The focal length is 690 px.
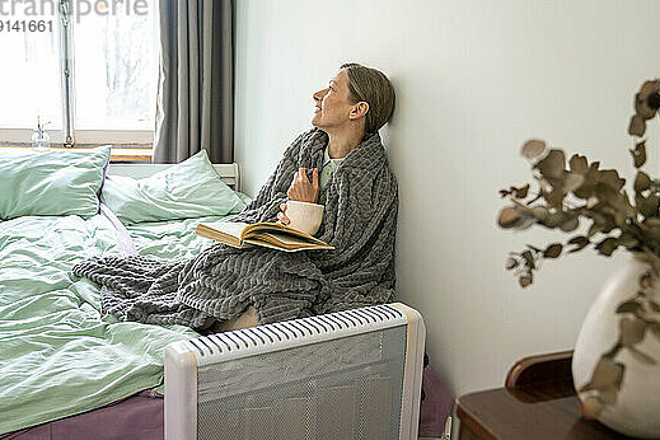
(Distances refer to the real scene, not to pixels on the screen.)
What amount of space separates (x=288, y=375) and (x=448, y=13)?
935 mm

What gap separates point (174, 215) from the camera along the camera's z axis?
2.95m

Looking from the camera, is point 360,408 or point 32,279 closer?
point 360,408

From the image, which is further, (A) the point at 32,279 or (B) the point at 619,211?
(A) the point at 32,279

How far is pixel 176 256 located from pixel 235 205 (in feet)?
2.28

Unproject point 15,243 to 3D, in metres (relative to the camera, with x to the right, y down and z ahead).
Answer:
(-1.06, 0.08, 2.35)

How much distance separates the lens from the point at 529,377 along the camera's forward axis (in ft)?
2.81

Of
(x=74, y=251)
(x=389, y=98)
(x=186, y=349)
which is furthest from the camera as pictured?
(x=74, y=251)

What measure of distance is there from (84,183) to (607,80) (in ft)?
7.72

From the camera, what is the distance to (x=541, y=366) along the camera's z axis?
867 mm

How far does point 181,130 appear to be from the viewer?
3562 mm

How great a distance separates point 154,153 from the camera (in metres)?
3.61

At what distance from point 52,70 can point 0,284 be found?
7.16 ft

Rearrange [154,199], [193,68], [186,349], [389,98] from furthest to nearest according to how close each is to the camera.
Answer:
[193,68]
[154,199]
[389,98]
[186,349]

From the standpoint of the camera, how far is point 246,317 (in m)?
1.65

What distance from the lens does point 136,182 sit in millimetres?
3144

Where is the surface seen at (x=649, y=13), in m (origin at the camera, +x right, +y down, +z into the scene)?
(0.50, -0.33, 1.08)

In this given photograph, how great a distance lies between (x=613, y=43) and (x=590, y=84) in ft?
0.26

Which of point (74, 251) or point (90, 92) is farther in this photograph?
point (90, 92)

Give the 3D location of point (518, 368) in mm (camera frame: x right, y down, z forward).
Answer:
(235, 185, 857)

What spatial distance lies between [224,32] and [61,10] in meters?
0.90

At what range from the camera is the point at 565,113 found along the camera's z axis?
126 cm

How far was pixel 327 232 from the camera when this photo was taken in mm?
1797
